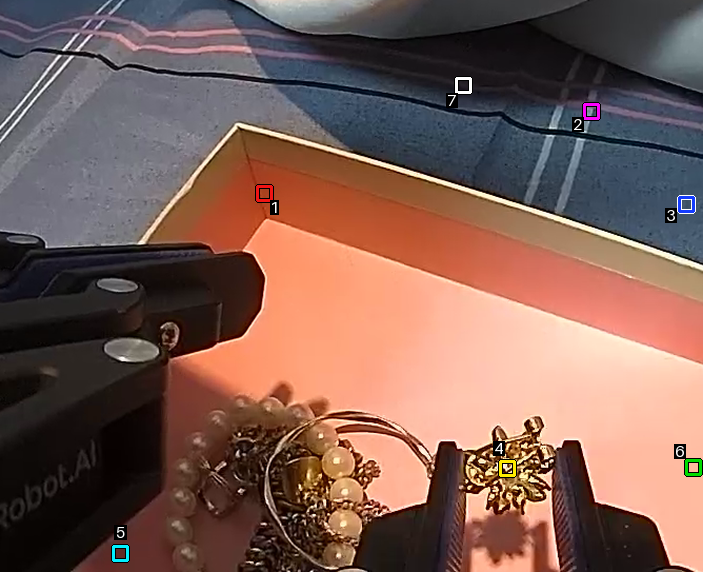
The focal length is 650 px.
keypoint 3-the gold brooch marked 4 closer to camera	The gold brooch marked 4
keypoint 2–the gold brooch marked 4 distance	20 cm
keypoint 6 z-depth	18 cm
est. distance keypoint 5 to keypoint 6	18 cm
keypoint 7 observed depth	29 cm
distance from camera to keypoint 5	19 cm
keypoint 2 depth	27 cm
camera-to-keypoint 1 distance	24 cm
